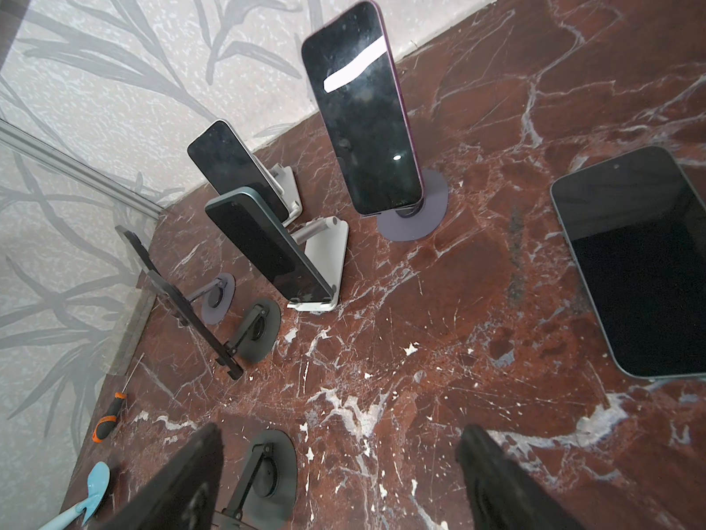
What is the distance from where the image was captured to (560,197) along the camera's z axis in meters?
0.25

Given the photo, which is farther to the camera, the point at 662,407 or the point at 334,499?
the point at 334,499

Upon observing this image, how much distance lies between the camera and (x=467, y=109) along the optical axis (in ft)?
1.14

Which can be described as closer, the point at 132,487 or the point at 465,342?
the point at 465,342

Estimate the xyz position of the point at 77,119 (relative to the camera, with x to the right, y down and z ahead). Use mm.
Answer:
(-578, -286, 594)

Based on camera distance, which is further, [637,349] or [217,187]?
[217,187]

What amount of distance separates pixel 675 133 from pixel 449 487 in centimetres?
29.7

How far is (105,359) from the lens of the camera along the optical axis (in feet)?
1.86

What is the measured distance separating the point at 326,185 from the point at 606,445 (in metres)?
0.38

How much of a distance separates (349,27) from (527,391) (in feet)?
0.93

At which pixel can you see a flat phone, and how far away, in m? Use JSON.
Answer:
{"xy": [662, 261], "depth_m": 0.207}

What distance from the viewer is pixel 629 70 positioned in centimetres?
26.8

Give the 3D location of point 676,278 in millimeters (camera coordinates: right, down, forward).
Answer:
(203, 8, 200)

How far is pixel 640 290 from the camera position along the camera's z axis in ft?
0.68

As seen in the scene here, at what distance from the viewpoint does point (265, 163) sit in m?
0.56

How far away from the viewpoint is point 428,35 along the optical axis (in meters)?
0.46

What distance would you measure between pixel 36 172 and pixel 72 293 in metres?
0.27

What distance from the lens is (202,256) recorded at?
570 mm
